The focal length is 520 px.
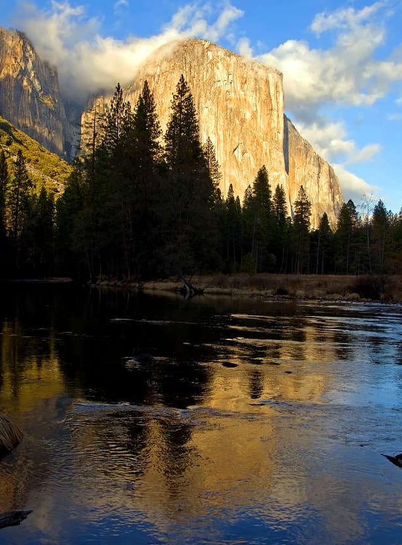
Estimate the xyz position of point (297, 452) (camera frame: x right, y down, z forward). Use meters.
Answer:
(1.30, 2.42, 6.91)

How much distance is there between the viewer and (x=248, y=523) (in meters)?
5.03

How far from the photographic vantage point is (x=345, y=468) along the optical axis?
642 centimetres

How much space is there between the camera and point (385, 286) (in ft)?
141

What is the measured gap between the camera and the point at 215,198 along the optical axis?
7617 cm

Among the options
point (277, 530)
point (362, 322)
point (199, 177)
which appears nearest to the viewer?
point (277, 530)

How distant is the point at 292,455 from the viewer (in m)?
6.80

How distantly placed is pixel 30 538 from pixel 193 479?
1965 mm

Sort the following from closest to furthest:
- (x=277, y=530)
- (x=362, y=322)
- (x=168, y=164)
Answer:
(x=277, y=530), (x=362, y=322), (x=168, y=164)

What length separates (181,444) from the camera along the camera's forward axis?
23.2 ft

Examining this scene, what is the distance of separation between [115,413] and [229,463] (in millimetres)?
2627

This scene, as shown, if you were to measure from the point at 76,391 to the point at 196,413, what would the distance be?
8.32 feet

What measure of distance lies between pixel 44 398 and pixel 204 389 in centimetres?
307

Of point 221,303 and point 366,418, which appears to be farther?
point 221,303

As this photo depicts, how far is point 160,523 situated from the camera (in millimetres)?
4928

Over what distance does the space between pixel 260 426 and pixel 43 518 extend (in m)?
3.91

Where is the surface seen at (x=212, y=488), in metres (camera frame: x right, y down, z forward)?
(0.13, 2.41, 5.74)

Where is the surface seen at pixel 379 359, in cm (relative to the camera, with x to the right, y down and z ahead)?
(511, 248, 1471)

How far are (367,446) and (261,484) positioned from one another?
213cm

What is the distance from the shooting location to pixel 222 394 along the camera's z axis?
9.93 metres

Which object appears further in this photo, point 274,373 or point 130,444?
point 274,373

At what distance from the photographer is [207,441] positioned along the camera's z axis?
7208 mm
